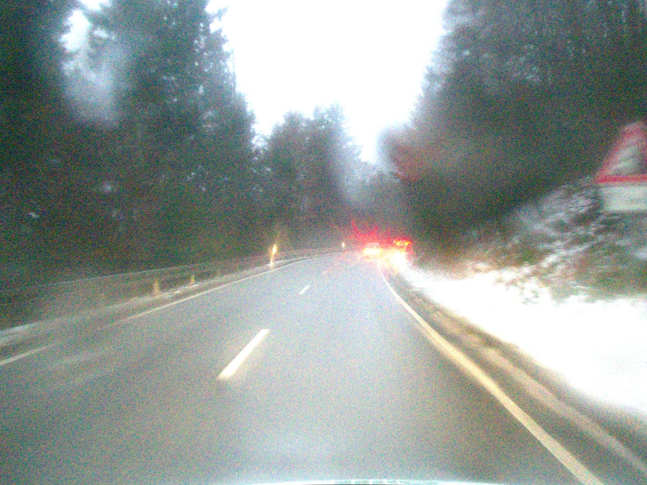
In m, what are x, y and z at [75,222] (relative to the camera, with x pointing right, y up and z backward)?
(-8.52, 0.64, -22.88)

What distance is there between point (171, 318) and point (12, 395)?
6871 millimetres

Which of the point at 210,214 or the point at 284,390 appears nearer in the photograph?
the point at 284,390

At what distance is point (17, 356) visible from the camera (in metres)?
8.72

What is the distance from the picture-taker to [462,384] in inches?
284

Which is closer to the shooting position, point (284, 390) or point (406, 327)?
point (284, 390)

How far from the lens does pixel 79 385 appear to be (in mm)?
6989

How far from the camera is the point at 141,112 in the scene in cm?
3015

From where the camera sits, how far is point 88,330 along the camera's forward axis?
1148 cm

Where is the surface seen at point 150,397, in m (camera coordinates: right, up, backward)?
(-1.68, -1.44, -6.47)

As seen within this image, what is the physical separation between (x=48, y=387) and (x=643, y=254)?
44.1 feet

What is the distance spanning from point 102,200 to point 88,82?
4.76 m

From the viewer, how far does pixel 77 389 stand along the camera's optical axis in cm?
685

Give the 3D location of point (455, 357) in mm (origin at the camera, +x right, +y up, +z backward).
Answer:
(1819, -1509, -8920)

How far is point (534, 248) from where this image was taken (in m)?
20.8

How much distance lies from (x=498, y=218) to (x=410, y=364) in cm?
2468

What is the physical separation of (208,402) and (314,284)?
60.9 ft

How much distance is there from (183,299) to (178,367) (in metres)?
9.45

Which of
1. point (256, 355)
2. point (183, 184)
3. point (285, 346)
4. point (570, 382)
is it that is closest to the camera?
point (570, 382)

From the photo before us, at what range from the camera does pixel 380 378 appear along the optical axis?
7527 mm

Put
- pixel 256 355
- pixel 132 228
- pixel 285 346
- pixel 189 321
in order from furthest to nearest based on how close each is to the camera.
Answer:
pixel 132 228 → pixel 189 321 → pixel 285 346 → pixel 256 355

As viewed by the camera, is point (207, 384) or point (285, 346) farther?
point (285, 346)

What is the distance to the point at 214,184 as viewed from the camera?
57.0 meters
